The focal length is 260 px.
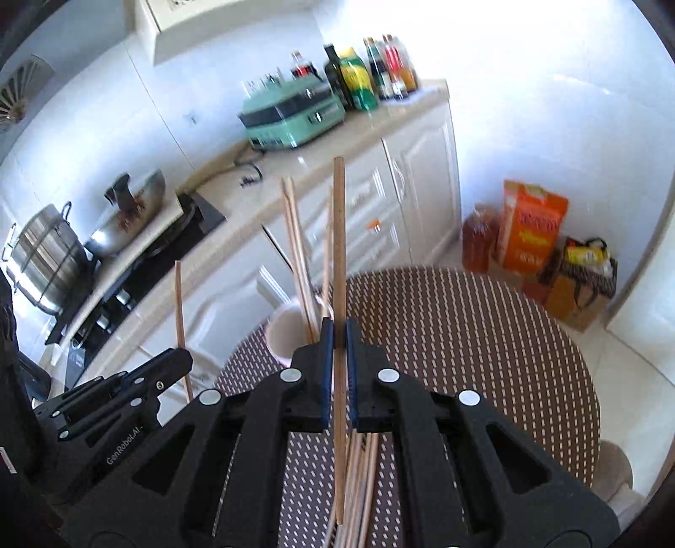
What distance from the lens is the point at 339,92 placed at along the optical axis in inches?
29.39

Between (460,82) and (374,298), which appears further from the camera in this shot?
(460,82)

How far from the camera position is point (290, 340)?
296 mm

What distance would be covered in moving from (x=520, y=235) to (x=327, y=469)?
1.01 meters

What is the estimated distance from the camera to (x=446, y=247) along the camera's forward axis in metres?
1.15

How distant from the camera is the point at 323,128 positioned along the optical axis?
670 millimetres

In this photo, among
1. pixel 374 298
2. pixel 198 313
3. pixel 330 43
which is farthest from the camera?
pixel 330 43

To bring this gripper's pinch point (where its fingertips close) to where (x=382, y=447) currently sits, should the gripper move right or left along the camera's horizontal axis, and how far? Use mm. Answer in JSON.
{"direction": "right", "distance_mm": 52}

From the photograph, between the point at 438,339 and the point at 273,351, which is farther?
the point at 438,339

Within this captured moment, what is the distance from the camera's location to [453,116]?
79.9 cm

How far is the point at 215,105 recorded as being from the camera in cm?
79.4

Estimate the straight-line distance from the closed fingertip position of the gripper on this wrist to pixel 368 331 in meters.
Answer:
0.25

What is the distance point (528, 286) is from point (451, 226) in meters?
0.45

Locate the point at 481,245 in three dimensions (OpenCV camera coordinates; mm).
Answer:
(611, -72, 996)

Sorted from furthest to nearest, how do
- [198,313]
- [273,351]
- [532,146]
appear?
[532,146], [198,313], [273,351]

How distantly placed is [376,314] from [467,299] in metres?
0.14

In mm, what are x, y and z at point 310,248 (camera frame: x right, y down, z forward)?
(-69, -34, 625)

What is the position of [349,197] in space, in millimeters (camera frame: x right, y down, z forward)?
(25, -166, 645)

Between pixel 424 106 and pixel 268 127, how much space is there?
491mm

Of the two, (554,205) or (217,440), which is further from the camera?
(554,205)

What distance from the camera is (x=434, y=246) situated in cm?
105.2

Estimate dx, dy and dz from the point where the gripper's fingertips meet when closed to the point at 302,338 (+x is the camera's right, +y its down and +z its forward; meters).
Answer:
(-0.046, 0.056, 0.177)

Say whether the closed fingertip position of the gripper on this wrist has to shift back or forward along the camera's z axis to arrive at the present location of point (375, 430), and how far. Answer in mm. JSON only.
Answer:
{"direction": "back", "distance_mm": 64}

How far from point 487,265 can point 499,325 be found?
87.0 centimetres

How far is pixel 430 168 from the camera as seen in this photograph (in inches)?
32.62

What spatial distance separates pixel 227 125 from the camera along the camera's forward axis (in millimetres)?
861

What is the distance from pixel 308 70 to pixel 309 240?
2.270 feet
